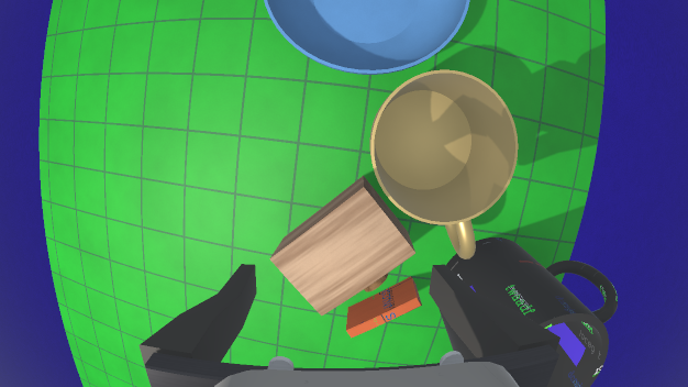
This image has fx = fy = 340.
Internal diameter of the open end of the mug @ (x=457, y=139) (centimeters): 7.8
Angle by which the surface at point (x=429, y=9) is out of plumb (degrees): 54
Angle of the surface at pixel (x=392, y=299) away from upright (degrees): 0
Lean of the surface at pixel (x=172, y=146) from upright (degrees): 90
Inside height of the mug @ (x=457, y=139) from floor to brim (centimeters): 6.8
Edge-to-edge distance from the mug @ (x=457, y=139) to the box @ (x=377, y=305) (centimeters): 4.3
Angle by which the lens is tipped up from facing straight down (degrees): 13
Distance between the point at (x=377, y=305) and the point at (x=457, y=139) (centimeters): 13.8
